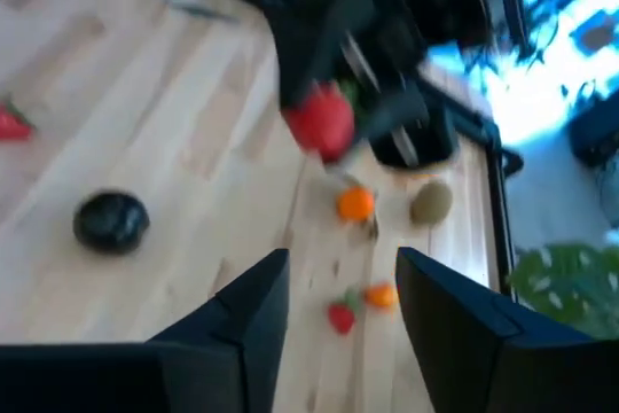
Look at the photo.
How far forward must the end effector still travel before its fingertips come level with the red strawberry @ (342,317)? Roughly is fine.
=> Roughly 9 in
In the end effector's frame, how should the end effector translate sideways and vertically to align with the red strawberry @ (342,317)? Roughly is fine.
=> Right: 1 in / down: 8 in
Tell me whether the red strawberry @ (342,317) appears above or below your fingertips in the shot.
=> Below
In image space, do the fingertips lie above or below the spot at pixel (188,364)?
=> Above
